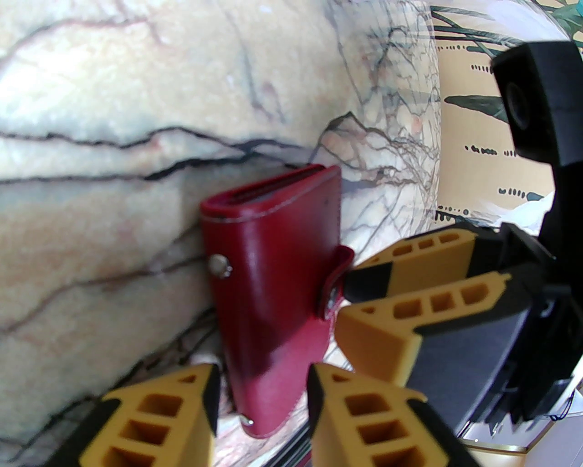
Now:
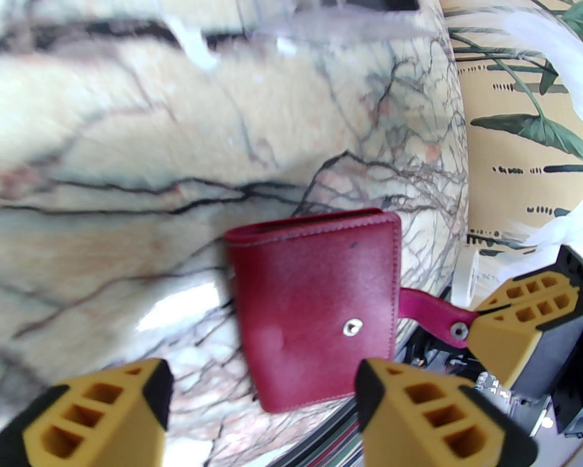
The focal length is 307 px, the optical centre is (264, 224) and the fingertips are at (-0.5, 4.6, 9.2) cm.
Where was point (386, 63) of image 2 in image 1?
[384, 25]
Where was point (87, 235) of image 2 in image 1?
[16, 219]
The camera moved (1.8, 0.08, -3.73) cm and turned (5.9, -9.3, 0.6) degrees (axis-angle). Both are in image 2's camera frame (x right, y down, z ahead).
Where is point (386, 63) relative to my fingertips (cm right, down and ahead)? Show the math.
Match in image 1: (384, 25)
Lens distortion: too large to triangulate
Estimated depth ≈ 22.4 cm
Right of the camera ≈ 10.8 cm
Down from the camera ≈ -14.2 cm
Offset = (right, down, depth) - fingertips = (10.8, -14.2, 22.4) - (-0.5, 4.6, 9.2) = (11.3, -18.8, 13.2) cm
If I closed now, would that point be between the fingertips? no
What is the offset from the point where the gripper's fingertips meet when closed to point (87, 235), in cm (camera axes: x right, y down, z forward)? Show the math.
Match in image 1: (16, 219)
Lens distortion: too large to triangulate
Estimated depth ≈ 9.0 cm
Right of the camera ≈ -6.0 cm
Down from the camera ≈ 0.4 cm
Offset = (right, down, depth) - fingertips = (-6.0, 0.4, 9.0) - (-0.5, 4.6, 9.2) = (-5.5, -4.2, -0.2) cm
If I closed now, would that point be between the fingertips? no
